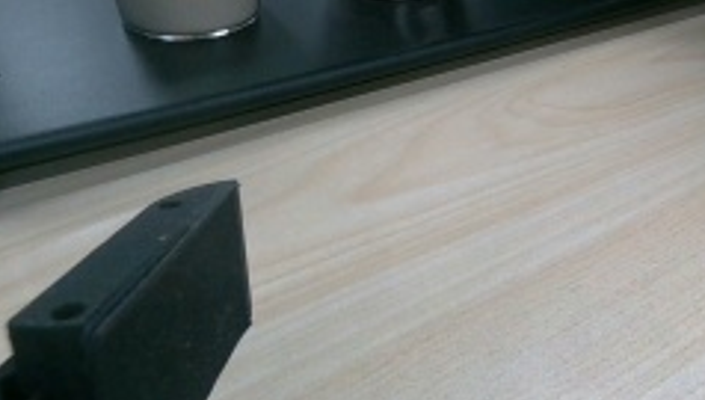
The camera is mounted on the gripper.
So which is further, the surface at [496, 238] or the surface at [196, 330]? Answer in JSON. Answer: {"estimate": "surface at [496, 238]"}
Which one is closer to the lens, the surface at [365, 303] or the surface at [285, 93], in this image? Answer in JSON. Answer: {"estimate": "surface at [365, 303]"}
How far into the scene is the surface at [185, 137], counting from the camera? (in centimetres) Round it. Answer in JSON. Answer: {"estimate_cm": 23}
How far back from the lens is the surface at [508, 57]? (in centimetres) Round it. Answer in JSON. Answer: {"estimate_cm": 27}
